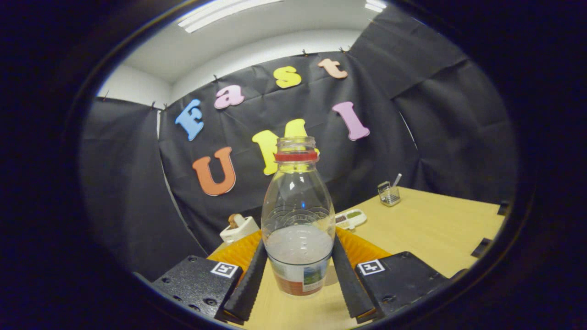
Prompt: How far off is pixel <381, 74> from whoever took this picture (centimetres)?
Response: 81.9

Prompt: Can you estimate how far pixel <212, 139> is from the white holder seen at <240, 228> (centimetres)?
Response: 70.6

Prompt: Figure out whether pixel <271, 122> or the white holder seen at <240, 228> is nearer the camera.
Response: white holder seen at <240, 228>

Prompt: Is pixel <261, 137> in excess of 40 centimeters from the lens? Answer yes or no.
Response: Yes

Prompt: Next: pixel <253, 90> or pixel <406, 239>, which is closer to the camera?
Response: pixel <406, 239>

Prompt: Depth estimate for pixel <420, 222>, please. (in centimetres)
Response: 32.8

